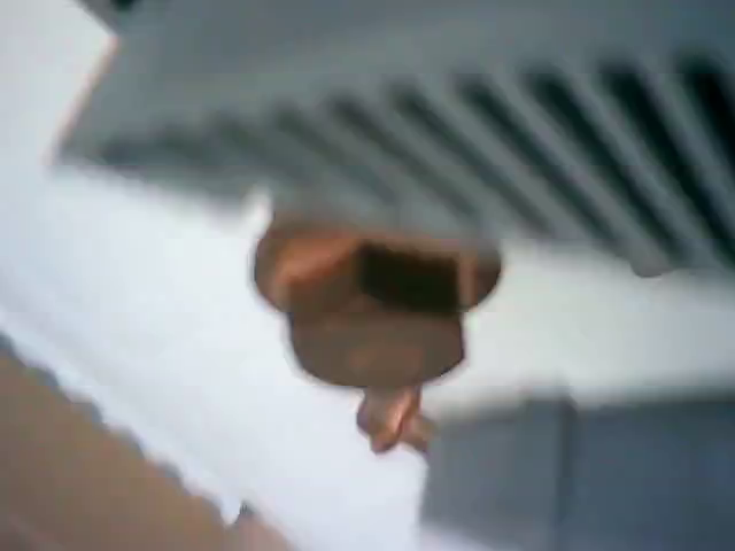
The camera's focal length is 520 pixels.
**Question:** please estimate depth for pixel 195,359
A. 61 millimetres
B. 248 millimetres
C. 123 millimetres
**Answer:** B.

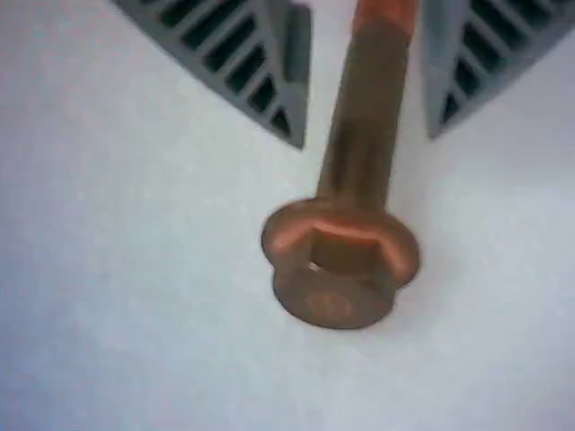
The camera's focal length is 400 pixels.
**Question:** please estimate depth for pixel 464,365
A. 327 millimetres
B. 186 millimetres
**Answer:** B.

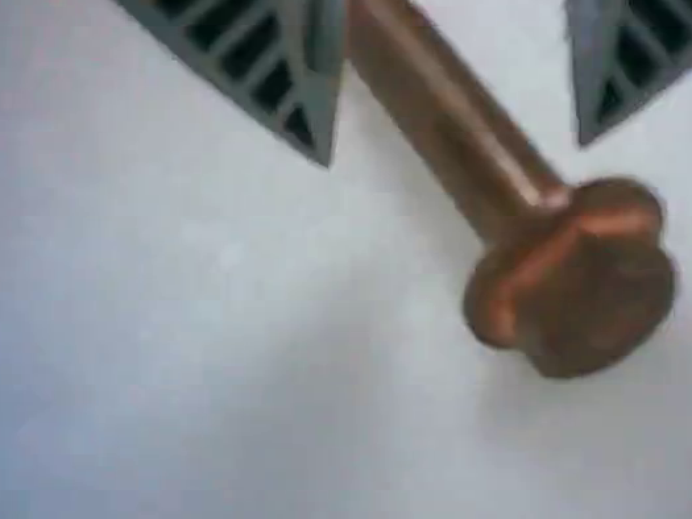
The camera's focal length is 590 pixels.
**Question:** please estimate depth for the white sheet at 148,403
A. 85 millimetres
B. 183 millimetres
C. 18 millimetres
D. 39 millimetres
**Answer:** B.

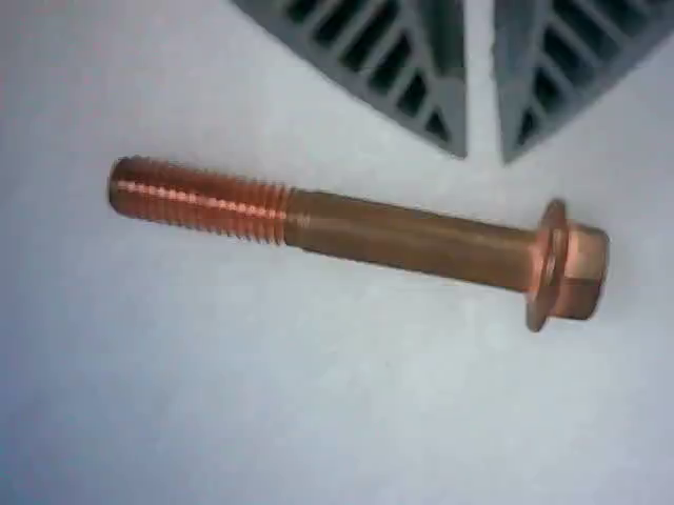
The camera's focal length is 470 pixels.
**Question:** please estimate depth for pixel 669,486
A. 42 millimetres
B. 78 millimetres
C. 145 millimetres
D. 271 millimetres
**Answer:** C.

